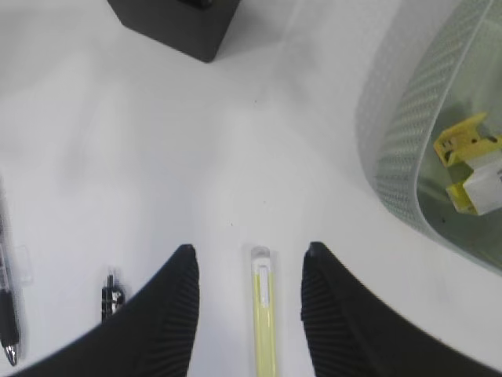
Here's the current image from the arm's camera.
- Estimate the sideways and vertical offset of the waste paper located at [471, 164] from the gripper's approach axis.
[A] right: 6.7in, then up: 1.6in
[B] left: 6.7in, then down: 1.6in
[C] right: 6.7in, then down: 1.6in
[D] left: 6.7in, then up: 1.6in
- [C] right: 6.7in, then down: 1.6in
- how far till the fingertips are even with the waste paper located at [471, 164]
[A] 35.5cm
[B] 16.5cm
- [B] 16.5cm
